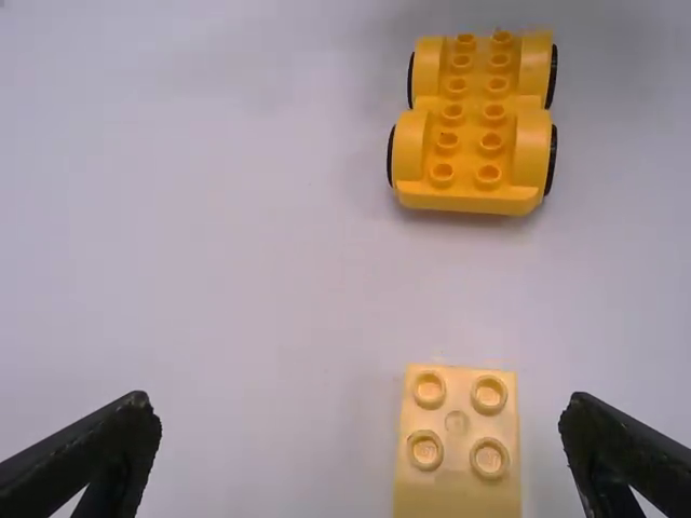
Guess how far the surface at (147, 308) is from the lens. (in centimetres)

Roughly 17.9 centimetres from the viewpoint.

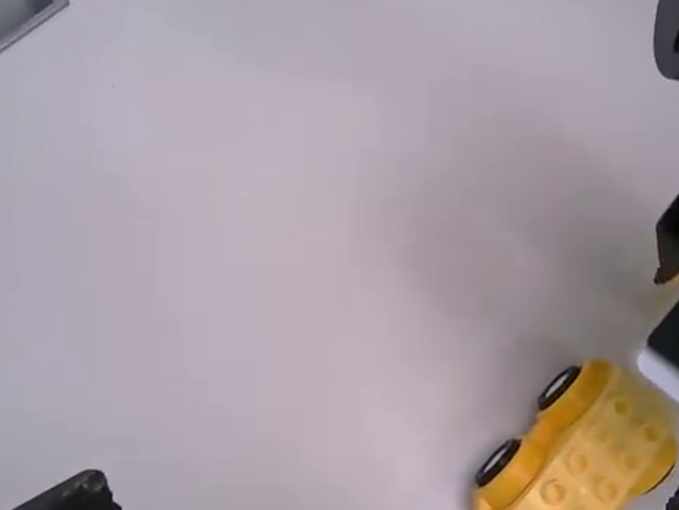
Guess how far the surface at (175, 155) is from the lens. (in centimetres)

Roughly 32.2 centimetres from the viewpoint.

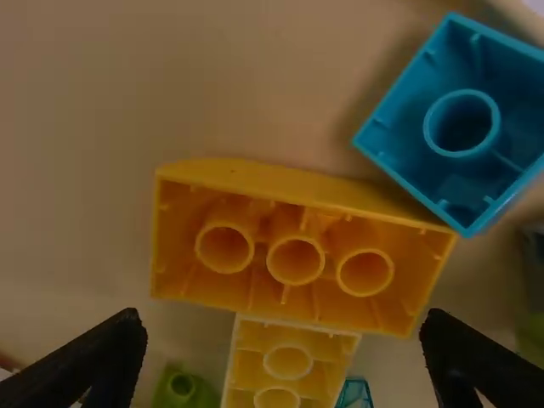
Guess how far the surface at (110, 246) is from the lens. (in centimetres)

Roughly 10.1 centimetres from the viewpoint.

